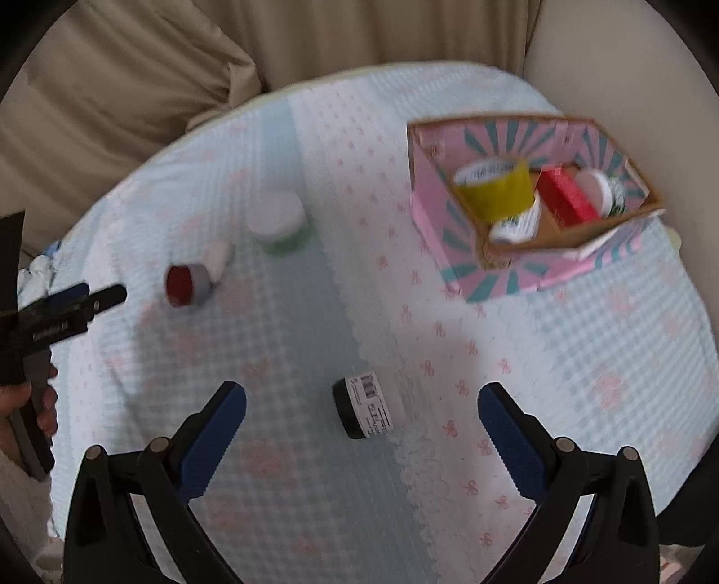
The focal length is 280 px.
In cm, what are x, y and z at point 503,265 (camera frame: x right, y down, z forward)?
(11.4, -3.2, 19.6)

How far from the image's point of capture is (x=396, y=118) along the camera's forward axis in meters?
0.392

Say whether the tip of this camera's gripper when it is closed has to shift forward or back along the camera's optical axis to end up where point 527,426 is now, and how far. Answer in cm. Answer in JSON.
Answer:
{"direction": "back", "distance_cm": 5.9}

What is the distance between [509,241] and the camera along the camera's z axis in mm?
224

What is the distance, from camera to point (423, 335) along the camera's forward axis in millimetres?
255

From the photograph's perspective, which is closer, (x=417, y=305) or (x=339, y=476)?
(x=339, y=476)

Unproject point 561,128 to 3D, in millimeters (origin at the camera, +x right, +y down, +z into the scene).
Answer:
(275, -244, 238)

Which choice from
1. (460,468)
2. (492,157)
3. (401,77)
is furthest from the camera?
(401,77)

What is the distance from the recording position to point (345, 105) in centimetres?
43.0

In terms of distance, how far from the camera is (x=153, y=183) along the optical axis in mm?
452

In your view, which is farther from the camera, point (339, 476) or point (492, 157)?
point (492, 157)

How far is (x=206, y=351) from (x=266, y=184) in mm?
255

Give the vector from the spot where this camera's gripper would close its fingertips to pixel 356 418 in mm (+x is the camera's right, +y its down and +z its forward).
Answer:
(-3, 46, 64)

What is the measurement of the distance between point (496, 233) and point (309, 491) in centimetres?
29.7

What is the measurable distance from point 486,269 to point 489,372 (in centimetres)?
9.7

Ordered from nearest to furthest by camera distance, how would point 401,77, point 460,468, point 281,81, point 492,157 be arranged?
point 460,468, point 492,157, point 401,77, point 281,81

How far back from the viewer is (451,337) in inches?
9.84

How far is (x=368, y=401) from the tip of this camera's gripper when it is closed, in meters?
0.074

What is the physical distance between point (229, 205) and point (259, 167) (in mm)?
86

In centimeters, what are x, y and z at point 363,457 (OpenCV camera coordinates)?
(0.3, 13.3, 21.6)

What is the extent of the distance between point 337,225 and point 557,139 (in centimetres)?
33.6

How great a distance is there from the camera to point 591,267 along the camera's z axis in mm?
239

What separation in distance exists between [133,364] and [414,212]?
1.418 feet

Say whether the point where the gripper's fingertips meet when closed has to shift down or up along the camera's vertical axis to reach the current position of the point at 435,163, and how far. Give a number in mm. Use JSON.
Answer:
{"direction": "up", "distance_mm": 161}

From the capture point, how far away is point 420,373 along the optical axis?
24.1 centimetres

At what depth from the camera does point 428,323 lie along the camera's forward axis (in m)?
0.260
